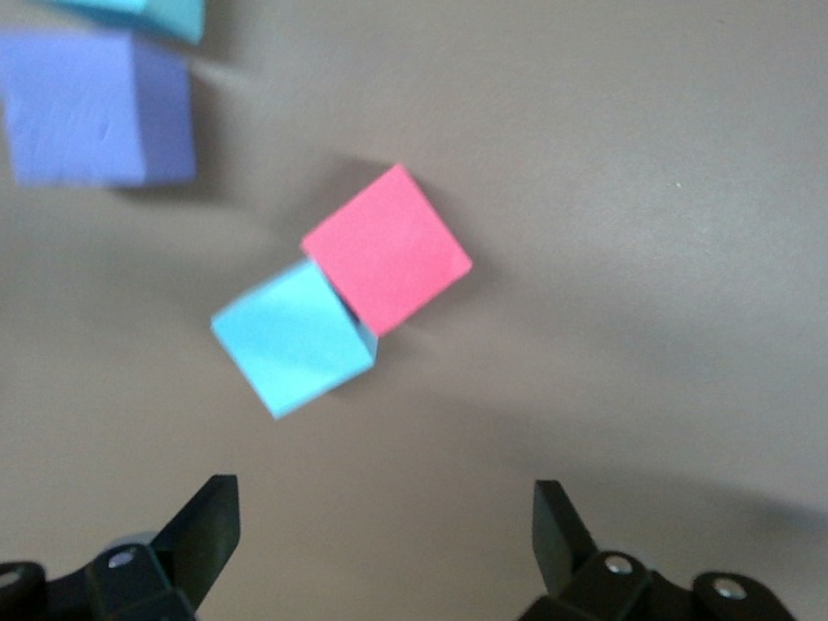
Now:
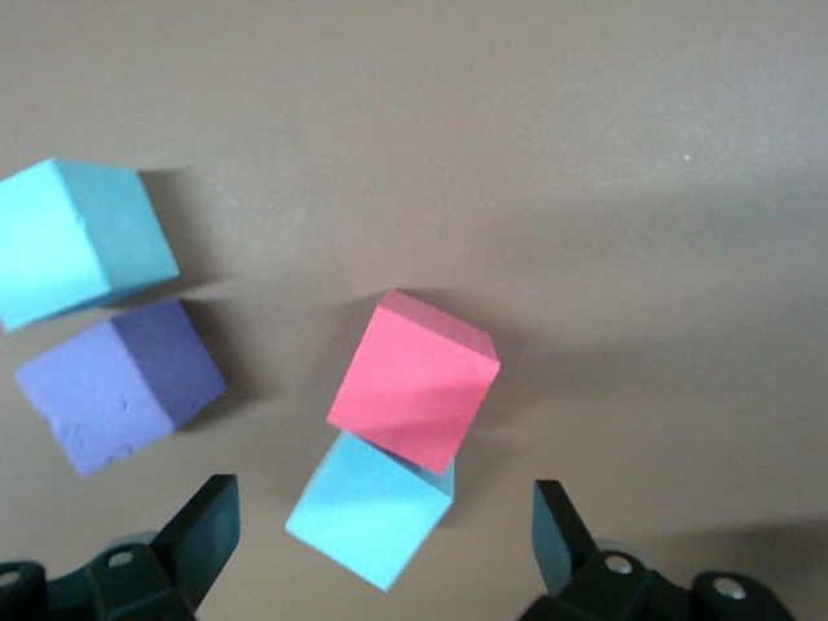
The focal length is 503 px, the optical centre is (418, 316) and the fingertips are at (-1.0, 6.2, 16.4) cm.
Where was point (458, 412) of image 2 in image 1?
[419, 288]
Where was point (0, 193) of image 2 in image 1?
out of view
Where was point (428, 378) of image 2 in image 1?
[408, 248]
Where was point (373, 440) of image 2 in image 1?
[332, 277]
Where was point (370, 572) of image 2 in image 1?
[270, 394]
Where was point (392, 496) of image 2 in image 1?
[322, 336]
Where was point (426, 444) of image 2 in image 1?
[377, 303]
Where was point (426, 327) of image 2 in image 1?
[428, 205]
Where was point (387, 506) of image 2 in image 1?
[313, 343]
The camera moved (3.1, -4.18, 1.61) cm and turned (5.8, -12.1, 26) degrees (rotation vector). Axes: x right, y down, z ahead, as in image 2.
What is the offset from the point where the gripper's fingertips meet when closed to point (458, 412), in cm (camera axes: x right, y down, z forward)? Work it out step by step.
Match in image 1: (419, 288)
Lens distortion: small
With the camera's turn undone = (419, 288) rotated by (-5.8, 12.1, -26) degrees = (522, 316)
Shift in y = 316 - 412 = -96 px
Pixels from centre = 316 - 316 = 0 px
Depth = (focal length × move down - pixels from centre × move ahead) / shift = (503 × (-4.18) - 0 × 1.61) / (-96) = (-2102.54 - 0) / (-96) = -2102.54 / (-96) = 21.9 cm
Right of the camera = (x - centre x) × depth / focal length = (458 - 418) × 21.9 / 503 = 1.7 cm
Down from the camera = (y - centre y) × depth / focal length = (412 - 316) × 21.9 / 503 = 4.2 cm
From the fingertips = (right, down, depth) - fingertips = (1.7, 4.2, 21.9) - (-1.0, 6.2, 16.4) = (2.7, -2.0, 5.5) cm
Would closing now pinch that exact spot? no
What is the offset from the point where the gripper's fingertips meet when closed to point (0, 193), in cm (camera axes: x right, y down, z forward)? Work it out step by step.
Match in image 1: out of view, so can't triangulate
Estimated depth ≈ 22.0 cm
Right of the camera ≈ -18.5 cm
Down from the camera ≈ -5.4 cm
From the fingertips = (right, down, depth) - fingertips = (-18.5, -5.4, 22.0) - (-1.0, 6.2, 16.4) = (-17.5, -11.6, 5.6) cm
Would closing now pinch that exact spot? no
